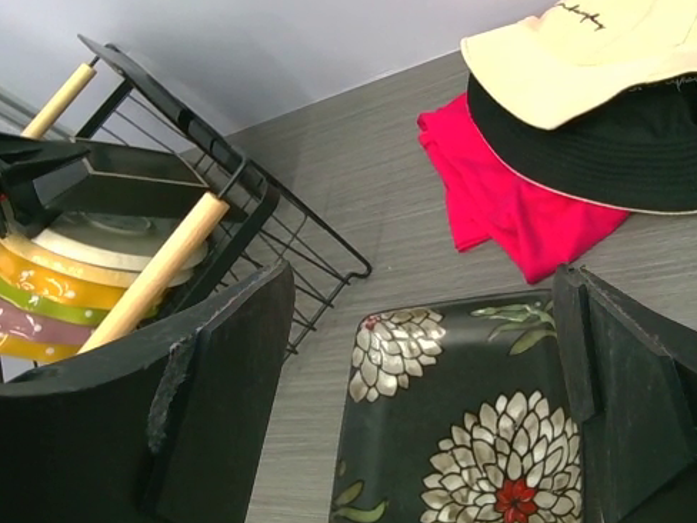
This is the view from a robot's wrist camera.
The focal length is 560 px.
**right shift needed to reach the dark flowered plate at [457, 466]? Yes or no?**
yes

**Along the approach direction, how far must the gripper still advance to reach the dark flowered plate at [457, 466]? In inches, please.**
Approx. 1.4 inches.

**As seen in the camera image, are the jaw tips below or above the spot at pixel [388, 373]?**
Above.

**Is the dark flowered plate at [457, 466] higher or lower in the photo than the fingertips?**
Lower.

